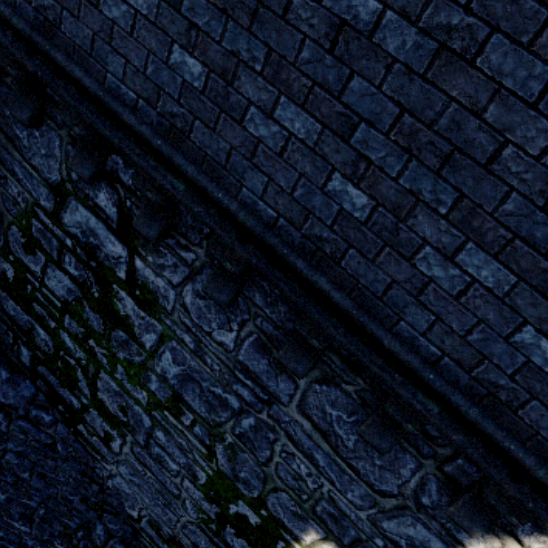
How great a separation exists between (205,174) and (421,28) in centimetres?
189

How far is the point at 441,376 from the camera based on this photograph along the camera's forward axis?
3.28m

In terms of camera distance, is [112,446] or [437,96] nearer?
[437,96]

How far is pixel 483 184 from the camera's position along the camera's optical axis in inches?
106

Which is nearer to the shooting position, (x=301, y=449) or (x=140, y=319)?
(x=301, y=449)

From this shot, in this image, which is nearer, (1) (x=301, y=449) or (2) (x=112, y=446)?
(1) (x=301, y=449)

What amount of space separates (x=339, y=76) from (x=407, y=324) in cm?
164

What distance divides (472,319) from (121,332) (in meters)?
4.69

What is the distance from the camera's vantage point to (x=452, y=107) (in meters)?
2.64

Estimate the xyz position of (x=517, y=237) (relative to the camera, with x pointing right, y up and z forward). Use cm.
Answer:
(136, 20, 269)

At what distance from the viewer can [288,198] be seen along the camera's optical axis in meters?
3.51

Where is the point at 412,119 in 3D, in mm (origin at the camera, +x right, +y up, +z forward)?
(792, 875, 2796)

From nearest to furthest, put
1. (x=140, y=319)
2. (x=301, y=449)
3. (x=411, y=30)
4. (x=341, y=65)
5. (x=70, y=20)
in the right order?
(x=411, y=30) < (x=341, y=65) < (x=70, y=20) < (x=301, y=449) < (x=140, y=319)

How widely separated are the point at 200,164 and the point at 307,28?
1334 mm

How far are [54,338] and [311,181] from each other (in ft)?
18.8

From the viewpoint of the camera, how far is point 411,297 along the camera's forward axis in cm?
322

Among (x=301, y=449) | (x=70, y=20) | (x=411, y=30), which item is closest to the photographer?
(x=411, y=30)

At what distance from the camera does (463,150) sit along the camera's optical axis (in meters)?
2.69

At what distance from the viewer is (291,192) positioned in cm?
347

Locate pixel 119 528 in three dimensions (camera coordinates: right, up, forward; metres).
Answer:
(-2.71, -4.51, 8.83)

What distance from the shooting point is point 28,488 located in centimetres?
954

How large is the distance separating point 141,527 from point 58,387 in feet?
9.10

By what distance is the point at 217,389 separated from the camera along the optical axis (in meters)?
5.72
